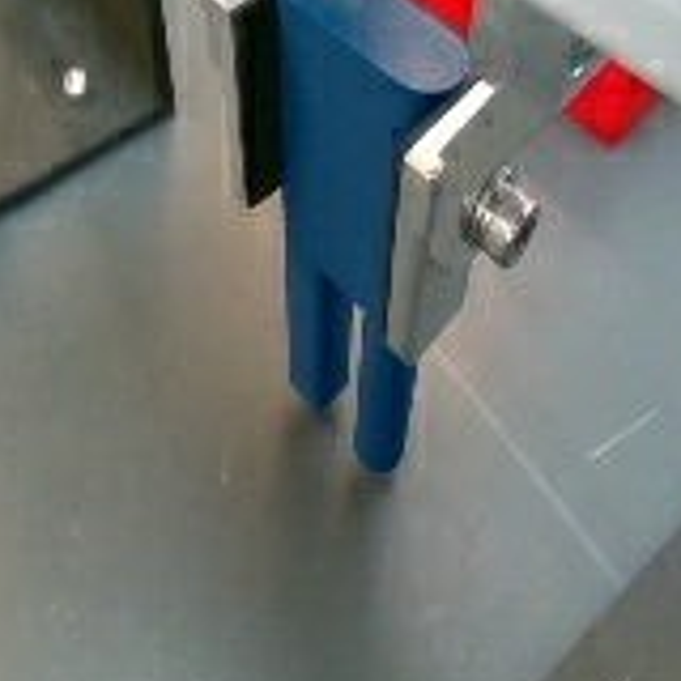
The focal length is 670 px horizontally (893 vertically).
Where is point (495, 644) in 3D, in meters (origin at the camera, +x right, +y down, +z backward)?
(0.042, 0.062, -0.180)

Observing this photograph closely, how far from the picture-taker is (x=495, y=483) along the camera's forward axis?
20.2 centimetres

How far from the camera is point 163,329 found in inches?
8.73

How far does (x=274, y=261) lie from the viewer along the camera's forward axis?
238 mm

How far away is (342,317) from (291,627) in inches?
2.55

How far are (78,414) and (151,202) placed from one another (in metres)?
0.072

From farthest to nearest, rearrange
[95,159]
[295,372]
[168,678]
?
[95,159] → [295,372] → [168,678]

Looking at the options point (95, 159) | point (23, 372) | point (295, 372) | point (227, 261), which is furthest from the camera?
point (95, 159)

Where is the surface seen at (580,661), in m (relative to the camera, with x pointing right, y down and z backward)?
(0.060, 0.061, -0.167)

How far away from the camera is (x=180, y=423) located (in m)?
0.206

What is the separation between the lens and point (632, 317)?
23.4cm

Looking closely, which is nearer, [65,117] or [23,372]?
[23,372]

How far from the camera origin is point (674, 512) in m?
0.200

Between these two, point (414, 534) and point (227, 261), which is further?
point (227, 261)

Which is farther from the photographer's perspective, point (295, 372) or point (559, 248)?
point (559, 248)

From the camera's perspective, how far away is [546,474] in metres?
0.204

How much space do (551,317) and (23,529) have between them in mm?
177

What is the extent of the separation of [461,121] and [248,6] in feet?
0.149

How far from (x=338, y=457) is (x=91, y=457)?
7.5 centimetres

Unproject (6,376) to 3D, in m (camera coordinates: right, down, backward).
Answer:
(-0.109, 0.009, -0.210)

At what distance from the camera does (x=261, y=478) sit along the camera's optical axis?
0.198 m

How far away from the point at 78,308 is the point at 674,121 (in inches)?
9.58

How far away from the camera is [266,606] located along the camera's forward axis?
0.593 ft
